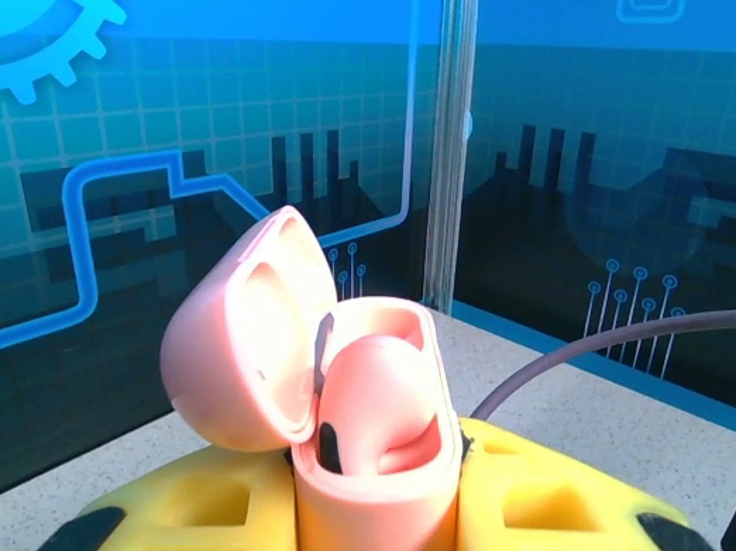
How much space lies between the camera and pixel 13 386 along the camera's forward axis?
50.4cm

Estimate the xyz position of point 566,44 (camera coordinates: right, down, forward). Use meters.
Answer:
(0.259, -0.302, 0.698)

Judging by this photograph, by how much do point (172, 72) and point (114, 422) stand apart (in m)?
0.368

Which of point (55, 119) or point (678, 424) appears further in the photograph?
point (678, 424)

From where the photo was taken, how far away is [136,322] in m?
0.575

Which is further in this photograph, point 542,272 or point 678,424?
point 542,272

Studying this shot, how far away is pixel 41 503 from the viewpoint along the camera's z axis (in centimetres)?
50.9

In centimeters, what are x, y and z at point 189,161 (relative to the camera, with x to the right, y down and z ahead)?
(-18.6, -11.9, 56.7)

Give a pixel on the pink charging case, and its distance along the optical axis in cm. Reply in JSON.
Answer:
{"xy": [371, 491], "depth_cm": 6.7}

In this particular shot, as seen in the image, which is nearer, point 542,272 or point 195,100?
point 195,100

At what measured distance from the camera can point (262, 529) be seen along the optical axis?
0.065 meters

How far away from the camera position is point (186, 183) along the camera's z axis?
0.572 m

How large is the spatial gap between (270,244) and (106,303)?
1.722ft

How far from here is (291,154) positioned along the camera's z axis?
66.0 cm

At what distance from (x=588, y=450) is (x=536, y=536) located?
1.955 feet

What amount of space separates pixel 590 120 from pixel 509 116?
0.118m

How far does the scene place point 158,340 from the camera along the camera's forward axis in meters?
0.601

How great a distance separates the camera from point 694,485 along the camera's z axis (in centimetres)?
54.7
